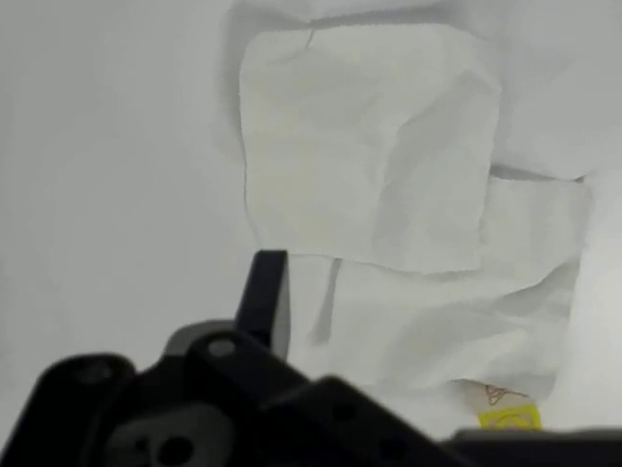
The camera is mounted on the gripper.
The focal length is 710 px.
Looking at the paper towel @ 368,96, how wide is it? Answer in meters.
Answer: ~0.119 m
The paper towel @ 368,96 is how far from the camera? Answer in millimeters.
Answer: ~326 mm
